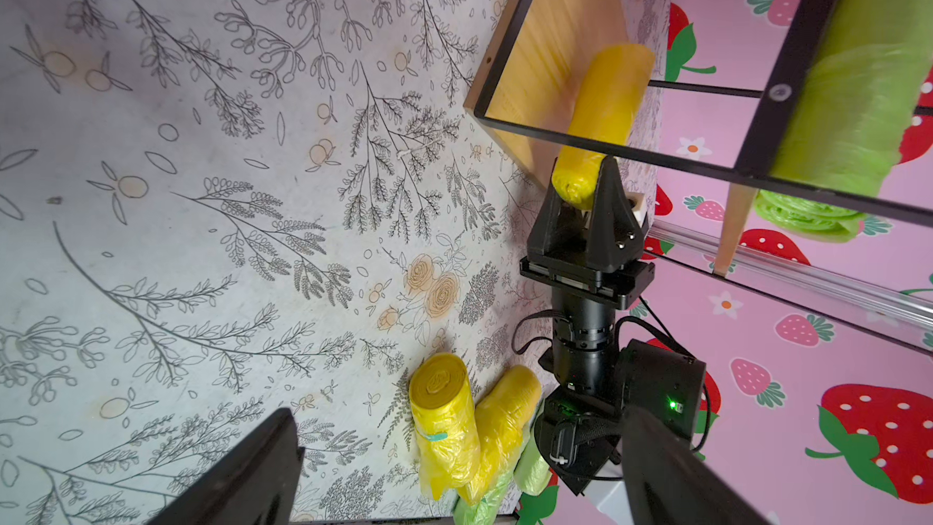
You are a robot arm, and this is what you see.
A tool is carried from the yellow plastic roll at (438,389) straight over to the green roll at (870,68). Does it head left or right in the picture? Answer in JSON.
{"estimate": "right"}
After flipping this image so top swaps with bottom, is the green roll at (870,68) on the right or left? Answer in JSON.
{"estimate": "right"}
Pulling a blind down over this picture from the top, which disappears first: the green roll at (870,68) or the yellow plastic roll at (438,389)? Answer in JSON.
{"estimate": "the green roll"}
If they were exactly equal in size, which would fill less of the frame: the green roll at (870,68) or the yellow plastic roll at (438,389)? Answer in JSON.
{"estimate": "the yellow plastic roll"}
